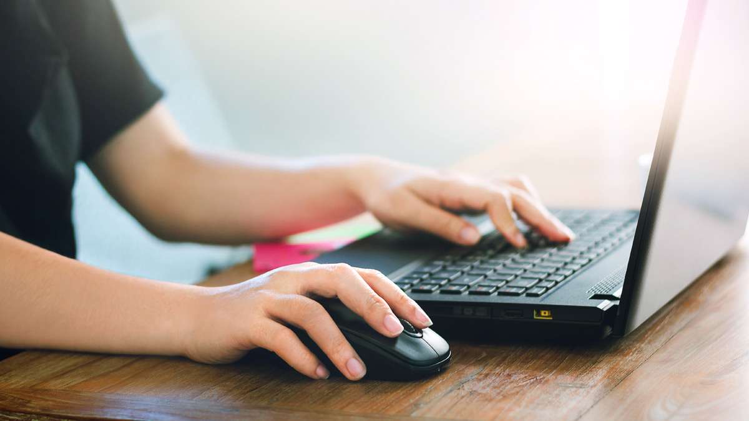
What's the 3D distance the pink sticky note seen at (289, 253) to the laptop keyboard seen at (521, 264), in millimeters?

309 millimeters

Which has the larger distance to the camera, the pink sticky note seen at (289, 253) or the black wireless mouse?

The pink sticky note

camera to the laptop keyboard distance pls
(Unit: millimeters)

969 millimeters

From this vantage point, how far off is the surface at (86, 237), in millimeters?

1548 millimeters

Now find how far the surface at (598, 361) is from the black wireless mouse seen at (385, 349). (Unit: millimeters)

147 millimeters

